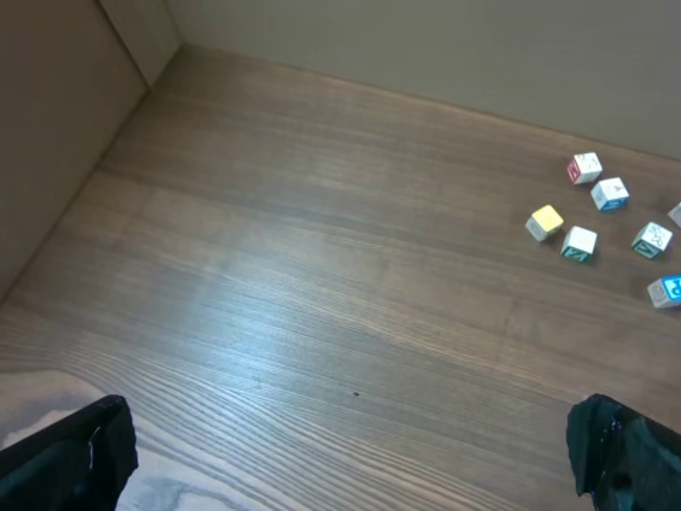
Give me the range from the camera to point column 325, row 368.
0.550 m.
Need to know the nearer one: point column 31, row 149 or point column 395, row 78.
Point column 31, row 149.
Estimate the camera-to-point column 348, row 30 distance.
0.657 m.
